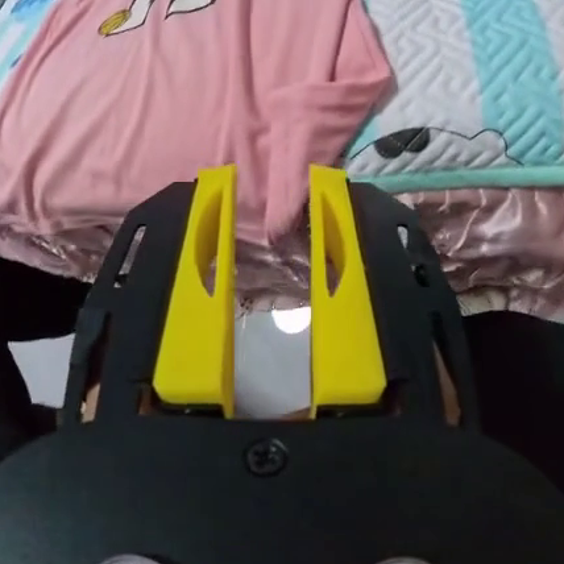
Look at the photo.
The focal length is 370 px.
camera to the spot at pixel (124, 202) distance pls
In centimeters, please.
About 27.7 centimetres
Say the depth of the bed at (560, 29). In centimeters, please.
About 14.6 centimetres
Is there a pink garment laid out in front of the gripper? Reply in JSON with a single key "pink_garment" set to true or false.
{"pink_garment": true}
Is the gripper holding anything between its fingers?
No, it's empty.
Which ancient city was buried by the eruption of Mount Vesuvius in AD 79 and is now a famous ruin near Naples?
The city was Pompeii.
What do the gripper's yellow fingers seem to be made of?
They seem to be made of plastic.
